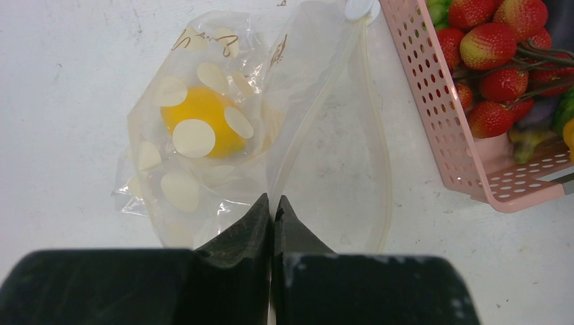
Pick the farther one: the spot at (59,103) or the spot at (435,34).
=> The spot at (59,103) sits farther back.
Estimate the distance from the camera to the table @ (61,88).
=> 0.322m from the camera.
need distance the basket @ (436,122) to the table @ (61,88)
=> Just about 0.405m.
Camera distance of the spot at (390,239)?
=> Maybe 0.331m.
Quick one: depth of the basket @ (436,122)?
=> It's 0.294m away.
Find the distance between the spot at (359,150) and the camera.
=> 0.329m, roughly.
Tell me how far into the scene the spot at (422,105) sits, measured from the camera.
=> Maybe 0.310m.
What's the z-distance of the spot at (424,129) from the camera?
=> About 0.329m from the camera.
